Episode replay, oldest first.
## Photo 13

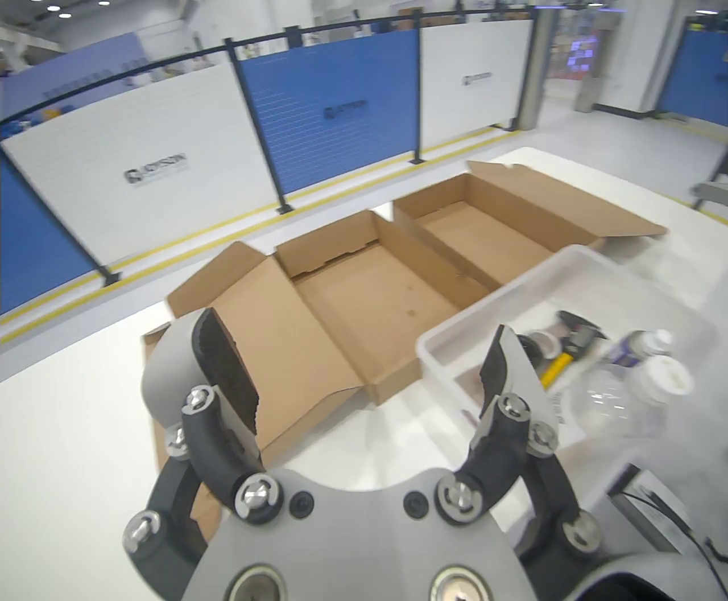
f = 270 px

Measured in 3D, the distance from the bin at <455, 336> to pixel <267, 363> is 0.248 m.
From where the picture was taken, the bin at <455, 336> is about 0.337 m away.
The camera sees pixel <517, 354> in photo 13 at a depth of 0.103 m.
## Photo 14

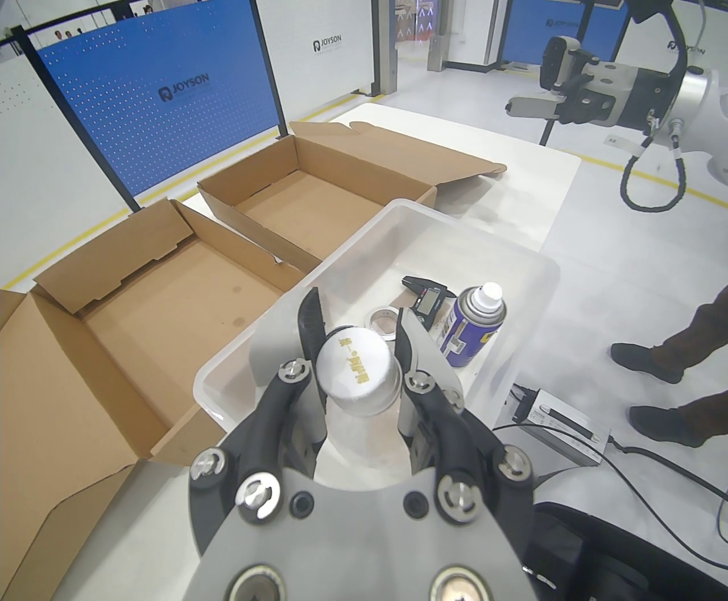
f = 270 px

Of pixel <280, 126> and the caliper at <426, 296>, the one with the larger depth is pixel <280, 126>.
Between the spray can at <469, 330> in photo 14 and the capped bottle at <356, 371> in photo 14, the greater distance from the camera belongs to the spray can.
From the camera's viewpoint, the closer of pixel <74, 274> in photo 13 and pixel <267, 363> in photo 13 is pixel <267, 363> in photo 13.
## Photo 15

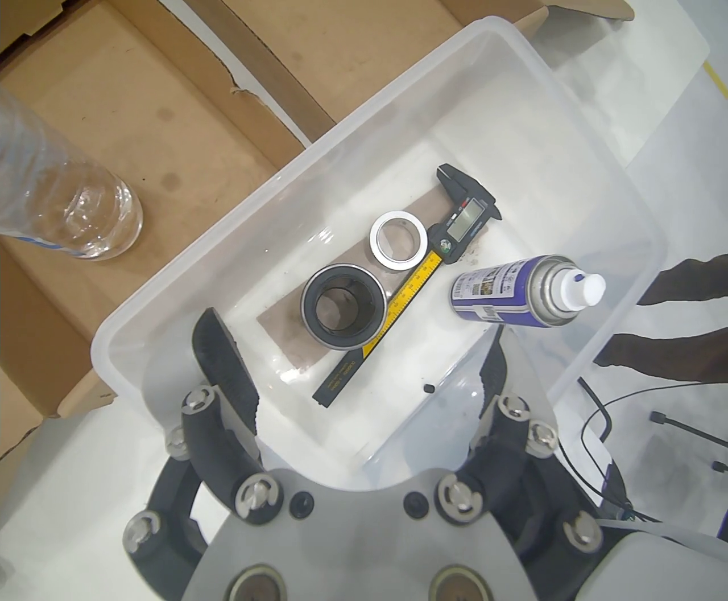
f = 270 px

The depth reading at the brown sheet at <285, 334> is 0.224 m.
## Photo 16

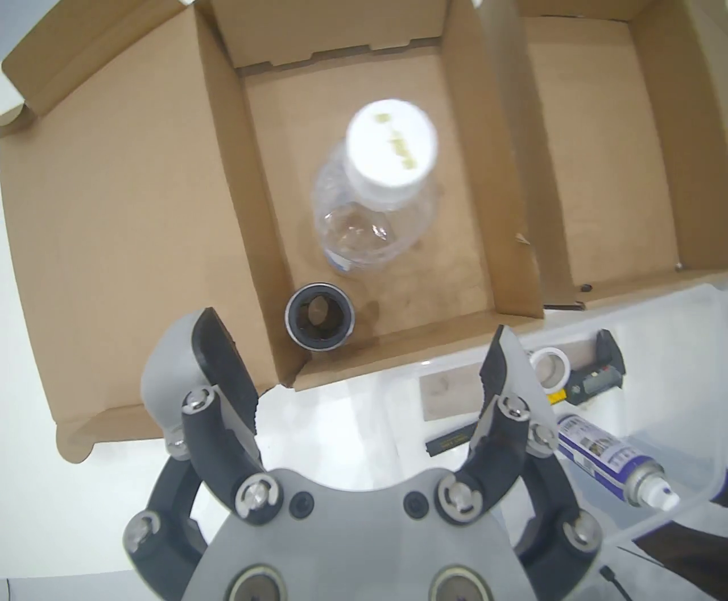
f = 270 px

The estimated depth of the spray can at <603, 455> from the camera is 0.225 m.
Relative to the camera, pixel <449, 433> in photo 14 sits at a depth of 0.075 m.
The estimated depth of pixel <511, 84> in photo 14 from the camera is 3.121 m.
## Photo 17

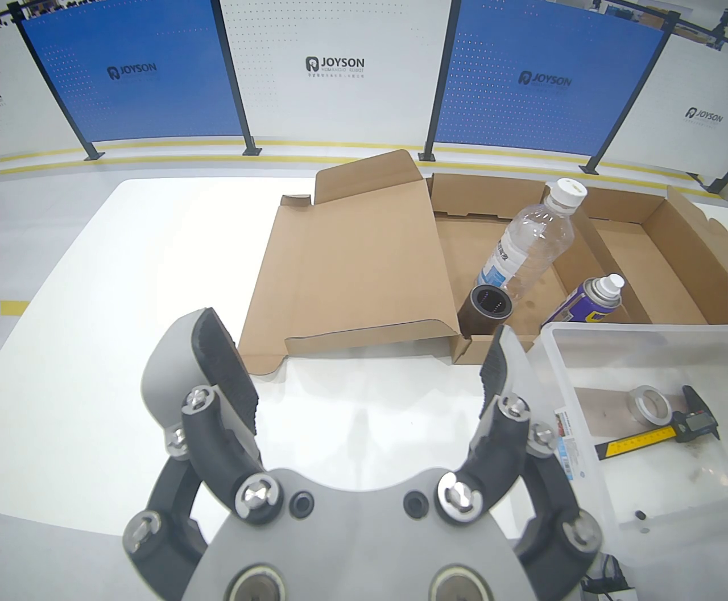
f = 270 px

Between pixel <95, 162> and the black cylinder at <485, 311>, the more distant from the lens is pixel <95, 162>.
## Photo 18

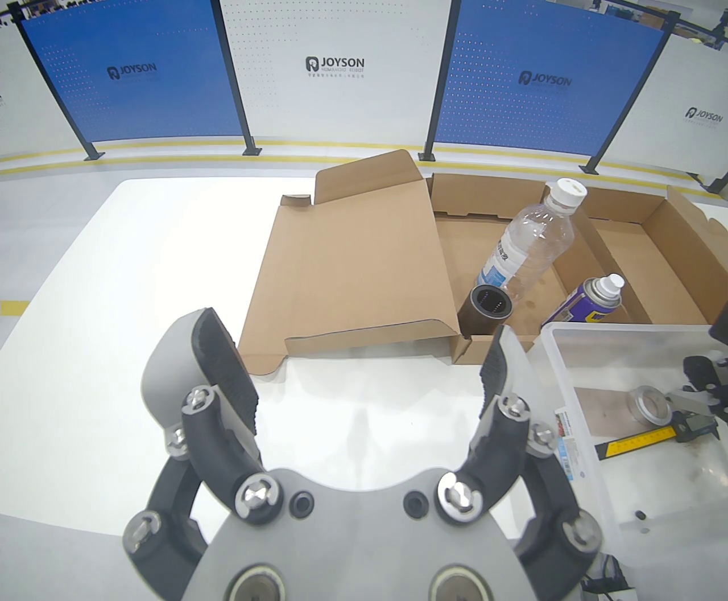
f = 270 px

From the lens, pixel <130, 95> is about 1.949 m away.
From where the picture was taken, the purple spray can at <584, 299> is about 0.296 m away.
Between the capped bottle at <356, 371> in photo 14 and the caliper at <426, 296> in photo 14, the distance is 0.250 m.
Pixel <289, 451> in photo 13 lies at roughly 0.331 m from the camera.
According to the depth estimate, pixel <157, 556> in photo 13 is 0.059 m from the camera.
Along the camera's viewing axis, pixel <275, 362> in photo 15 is 0.223 m out.
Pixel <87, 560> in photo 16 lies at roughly 0.275 m from the camera.
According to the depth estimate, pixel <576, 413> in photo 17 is 0.220 m from the camera.
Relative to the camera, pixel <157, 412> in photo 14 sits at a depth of 0.284 m.
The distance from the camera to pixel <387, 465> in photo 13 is 0.310 m.
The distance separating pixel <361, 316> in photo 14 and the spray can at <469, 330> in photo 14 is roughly 0.145 m.
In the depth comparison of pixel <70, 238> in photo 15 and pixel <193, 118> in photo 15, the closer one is pixel <70, 238> in photo 15.
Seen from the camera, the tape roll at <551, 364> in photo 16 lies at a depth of 0.284 m.
